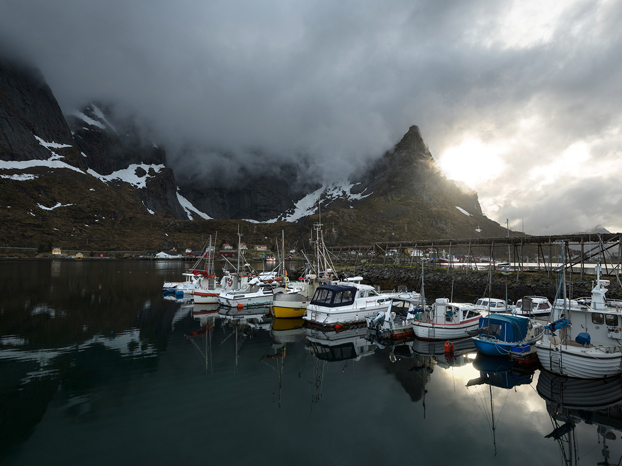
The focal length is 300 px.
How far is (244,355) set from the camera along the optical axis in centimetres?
2067

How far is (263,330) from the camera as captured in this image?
28101mm

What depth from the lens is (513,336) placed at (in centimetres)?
1966

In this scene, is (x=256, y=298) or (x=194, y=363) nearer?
(x=194, y=363)

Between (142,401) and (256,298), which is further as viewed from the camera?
(256,298)

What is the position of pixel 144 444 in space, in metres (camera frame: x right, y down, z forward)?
(-5.70, 7.34, 10.66)

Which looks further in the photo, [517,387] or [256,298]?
[256,298]

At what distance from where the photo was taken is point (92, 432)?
11405mm

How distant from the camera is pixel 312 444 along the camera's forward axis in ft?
35.2

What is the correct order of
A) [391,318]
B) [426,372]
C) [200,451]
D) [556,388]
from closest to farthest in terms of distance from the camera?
[200,451], [556,388], [426,372], [391,318]

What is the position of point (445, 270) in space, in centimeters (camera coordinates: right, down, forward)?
(2780, 807, 6189)

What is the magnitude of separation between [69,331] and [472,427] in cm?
2974

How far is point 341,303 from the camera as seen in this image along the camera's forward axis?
28407mm

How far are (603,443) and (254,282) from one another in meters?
40.3

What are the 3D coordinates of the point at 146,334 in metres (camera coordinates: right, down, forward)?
(-13.59, 8.57, 25.75)

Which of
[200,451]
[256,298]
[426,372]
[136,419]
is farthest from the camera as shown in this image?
[256,298]

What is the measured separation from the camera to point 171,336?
25554 mm

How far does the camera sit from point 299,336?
26.1 metres

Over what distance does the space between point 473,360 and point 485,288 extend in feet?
101

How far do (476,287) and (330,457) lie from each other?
49.3 meters

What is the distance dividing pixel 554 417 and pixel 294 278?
65993 millimetres

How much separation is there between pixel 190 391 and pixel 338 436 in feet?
25.6

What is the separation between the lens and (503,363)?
1918cm
